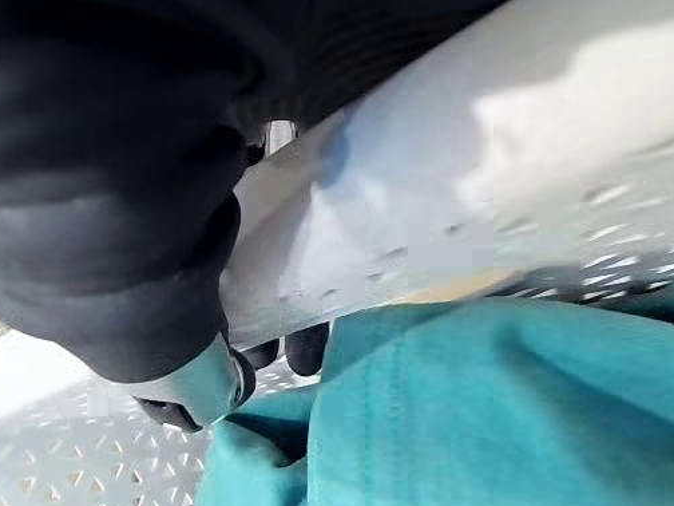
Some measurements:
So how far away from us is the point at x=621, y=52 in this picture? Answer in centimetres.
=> 6.0cm
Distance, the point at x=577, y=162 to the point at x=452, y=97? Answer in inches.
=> 0.9in
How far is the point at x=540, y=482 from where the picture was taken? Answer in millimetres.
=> 89mm
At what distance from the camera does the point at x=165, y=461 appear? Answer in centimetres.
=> 16.3cm
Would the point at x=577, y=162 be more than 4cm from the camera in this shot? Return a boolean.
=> True
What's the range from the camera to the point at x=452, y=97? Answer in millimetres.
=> 67mm
